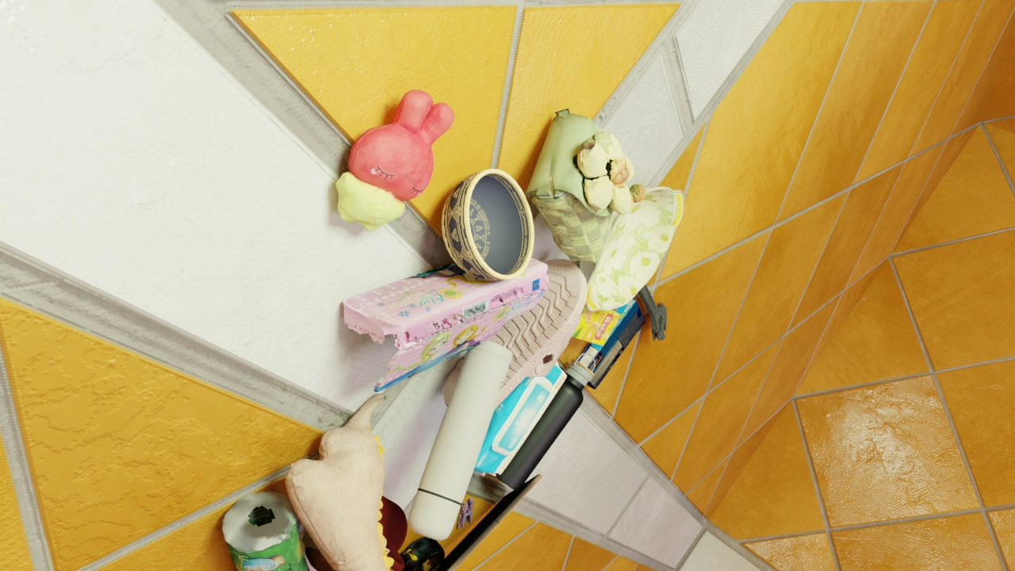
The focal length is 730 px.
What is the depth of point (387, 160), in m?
0.616
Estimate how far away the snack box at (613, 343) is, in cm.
118.9
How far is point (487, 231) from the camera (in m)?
0.718
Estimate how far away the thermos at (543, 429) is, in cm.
110.5
